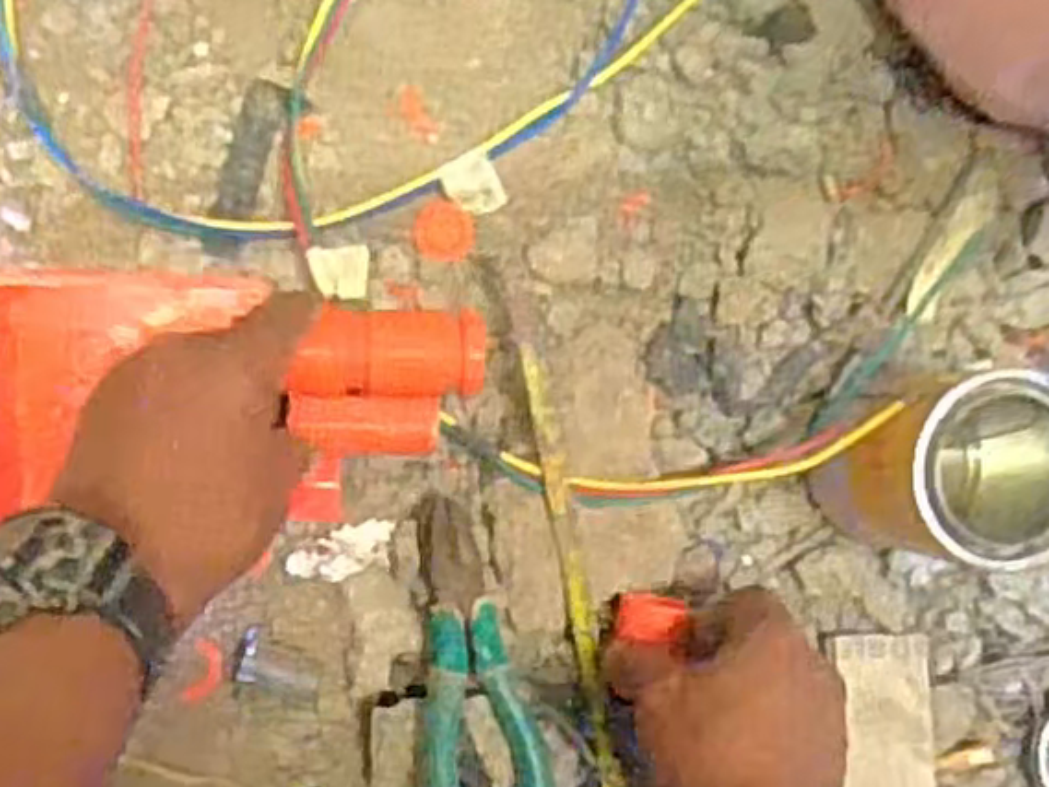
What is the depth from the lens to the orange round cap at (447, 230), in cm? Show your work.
Edges: (412, 230), (476, 230)
Actual span across the view ≈ 3.0 cm
Apparent span = 476 − 412 = 64 px
Focal length ≈ 1220 px
Depth = focal length × actual span ÷ apparent span = 1220 × 3.0 ÷ 64 = 57.2 cm
